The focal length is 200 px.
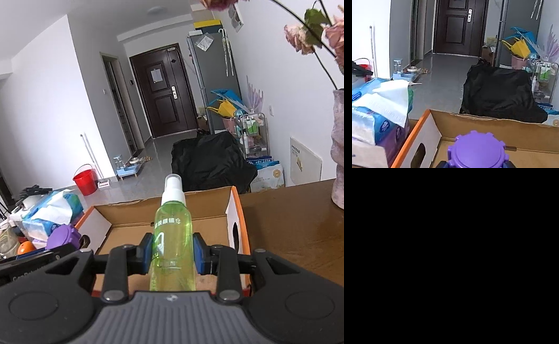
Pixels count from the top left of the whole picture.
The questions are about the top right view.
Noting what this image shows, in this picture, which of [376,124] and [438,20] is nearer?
[376,124]

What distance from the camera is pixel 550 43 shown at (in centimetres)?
205.5

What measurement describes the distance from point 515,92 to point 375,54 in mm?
2013

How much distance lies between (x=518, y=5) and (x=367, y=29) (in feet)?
6.898

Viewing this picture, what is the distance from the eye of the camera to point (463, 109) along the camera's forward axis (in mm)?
1086

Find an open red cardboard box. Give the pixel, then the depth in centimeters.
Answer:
(546, 135), 36.5 centimeters

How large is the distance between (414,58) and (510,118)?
2748 mm

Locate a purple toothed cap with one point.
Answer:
[477,157]

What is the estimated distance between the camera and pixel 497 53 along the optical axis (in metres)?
2.931

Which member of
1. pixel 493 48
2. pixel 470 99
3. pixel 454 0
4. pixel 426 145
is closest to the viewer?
pixel 426 145

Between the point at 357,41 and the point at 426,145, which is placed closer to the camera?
the point at 426,145

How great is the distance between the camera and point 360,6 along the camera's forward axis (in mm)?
2347

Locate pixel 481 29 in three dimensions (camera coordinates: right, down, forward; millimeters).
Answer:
(569, -1268, 4438)

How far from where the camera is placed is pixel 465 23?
443.8cm

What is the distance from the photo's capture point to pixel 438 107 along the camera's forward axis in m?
2.182

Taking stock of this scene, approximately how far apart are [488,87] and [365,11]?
204.7 cm

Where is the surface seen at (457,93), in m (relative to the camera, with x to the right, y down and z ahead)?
(0.021, 0.122, 2.597)

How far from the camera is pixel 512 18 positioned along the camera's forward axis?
8.699 feet

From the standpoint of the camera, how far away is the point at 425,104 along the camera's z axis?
7.376 feet
